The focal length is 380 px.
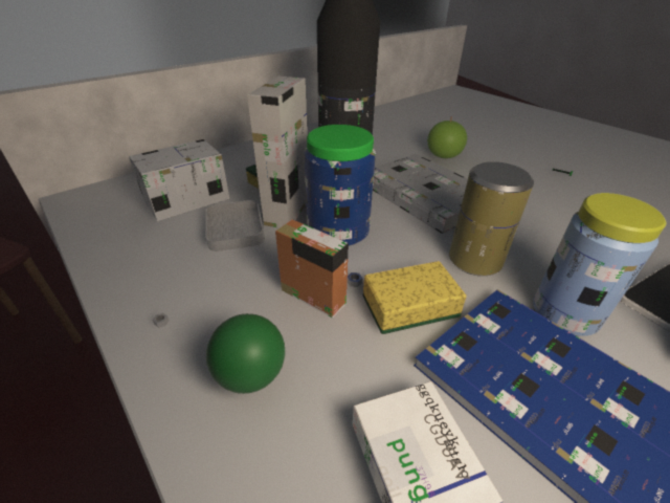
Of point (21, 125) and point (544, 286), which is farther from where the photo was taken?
point (21, 125)

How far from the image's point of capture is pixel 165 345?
1.225 ft

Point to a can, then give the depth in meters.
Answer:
[489,217], 0.404 meters

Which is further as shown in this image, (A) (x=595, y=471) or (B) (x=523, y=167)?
(B) (x=523, y=167)

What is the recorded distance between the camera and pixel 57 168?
0.591 meters

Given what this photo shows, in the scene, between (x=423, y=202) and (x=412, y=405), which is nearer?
(x=412, y=405)

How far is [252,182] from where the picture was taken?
0.622 m

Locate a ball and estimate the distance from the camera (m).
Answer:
(245,353), 0.296 m

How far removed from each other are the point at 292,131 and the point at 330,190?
0.099 m

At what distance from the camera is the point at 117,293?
429mm

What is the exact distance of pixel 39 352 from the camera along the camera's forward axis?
148.1 cm

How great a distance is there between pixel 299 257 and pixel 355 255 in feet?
0.406

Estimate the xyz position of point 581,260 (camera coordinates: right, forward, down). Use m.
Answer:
(0.222, 0.339, 0.008)

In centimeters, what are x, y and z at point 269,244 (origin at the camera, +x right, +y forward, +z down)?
(-8.7, 50.4, -0.9)

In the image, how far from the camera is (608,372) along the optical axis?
338mm

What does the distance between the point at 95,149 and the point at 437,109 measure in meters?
0.752

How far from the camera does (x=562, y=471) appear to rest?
0.896 feet

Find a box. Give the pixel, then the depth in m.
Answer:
[313, 266], 0.375 m

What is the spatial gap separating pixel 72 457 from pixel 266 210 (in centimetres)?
120.0

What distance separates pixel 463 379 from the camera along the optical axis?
0.331 m

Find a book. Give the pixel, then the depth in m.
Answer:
[422,190], 0.573 m
